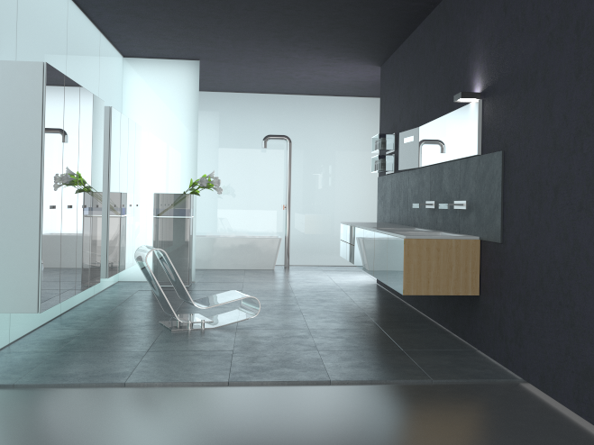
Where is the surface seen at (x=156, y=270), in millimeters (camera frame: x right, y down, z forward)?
(-2221, 761, 12945)

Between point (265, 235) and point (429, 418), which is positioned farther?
point (265, 235)

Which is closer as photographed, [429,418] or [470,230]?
[429,418]

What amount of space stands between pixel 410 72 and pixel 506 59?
14.4 feet

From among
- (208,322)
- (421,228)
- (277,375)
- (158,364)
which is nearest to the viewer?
(277,375)

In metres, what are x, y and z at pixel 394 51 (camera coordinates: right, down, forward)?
(1.53, -2.69, 12.41)

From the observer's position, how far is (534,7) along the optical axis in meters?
6.08

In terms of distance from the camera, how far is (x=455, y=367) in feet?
22.2

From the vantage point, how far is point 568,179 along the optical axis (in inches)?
211

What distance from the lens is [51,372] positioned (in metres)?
6.50

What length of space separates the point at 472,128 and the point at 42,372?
174 inches

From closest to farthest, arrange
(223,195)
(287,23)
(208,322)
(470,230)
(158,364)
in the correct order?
1. (158,364)
2. (470,230)
3. (208,322)
4. (287,23)
5. (223,195)

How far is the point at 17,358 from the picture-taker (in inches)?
279

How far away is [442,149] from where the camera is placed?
8.96m

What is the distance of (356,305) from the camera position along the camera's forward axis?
10810 mm

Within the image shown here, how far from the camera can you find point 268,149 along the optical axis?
57.8 ft

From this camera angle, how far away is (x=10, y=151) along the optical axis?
23.6 feet

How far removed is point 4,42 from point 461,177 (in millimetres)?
4528

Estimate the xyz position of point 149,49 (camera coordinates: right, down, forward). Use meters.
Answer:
(-2.35, -2.77, 12.87)

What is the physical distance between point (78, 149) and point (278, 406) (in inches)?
168

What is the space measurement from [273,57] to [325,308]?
4793 millimetres

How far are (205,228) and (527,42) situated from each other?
1208 centimetres
